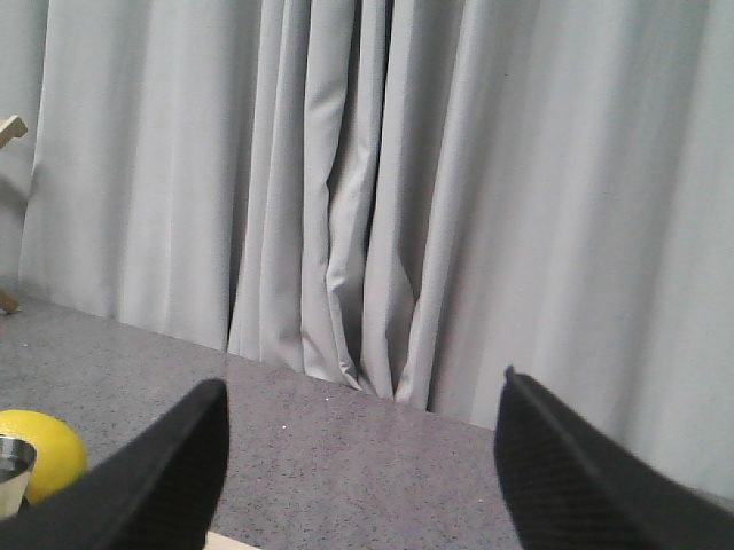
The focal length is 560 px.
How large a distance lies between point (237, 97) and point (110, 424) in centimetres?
43.0

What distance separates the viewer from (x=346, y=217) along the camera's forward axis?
660mm

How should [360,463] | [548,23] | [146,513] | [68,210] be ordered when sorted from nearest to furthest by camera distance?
[146,513] → [360,463] → [548,23] → [68,210]

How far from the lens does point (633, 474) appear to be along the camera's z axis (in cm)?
7.9

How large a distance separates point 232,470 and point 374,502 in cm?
13.1

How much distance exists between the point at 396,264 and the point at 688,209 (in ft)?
1.026

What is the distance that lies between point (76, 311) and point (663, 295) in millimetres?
797

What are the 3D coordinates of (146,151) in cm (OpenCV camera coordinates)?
(-32.3, -16.0, 81.2)

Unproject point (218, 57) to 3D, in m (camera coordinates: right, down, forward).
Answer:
(-0.195, -0.262, 0.720)

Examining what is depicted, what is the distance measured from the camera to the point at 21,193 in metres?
0.856

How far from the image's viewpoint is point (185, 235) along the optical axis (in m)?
0.768

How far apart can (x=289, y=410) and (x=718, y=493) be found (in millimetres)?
463

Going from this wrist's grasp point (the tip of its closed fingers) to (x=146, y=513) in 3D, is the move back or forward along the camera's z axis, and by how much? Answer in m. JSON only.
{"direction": "back", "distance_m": 0.044}

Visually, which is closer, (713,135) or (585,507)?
(585,507)

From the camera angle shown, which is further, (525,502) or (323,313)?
(323,313)

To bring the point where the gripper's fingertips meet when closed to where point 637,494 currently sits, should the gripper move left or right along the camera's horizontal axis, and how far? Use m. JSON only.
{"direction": "right", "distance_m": 0.034}

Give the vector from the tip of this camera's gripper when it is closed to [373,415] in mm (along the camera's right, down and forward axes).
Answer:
(2, 145, 534)

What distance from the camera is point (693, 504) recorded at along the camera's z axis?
0.072m

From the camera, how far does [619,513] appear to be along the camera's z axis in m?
0.070

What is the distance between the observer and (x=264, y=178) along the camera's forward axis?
70.5 cm

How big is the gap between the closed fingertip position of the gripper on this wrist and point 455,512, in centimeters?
42.7

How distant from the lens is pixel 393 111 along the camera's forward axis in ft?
2.071

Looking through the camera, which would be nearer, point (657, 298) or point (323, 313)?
point (657, 298)

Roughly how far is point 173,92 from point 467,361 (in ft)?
1.706

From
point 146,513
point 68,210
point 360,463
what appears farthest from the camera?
point 68,210

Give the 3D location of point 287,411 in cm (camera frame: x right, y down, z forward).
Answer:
(-9.4, 16.8, 63.2)

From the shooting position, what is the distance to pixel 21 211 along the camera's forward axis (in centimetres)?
86.4
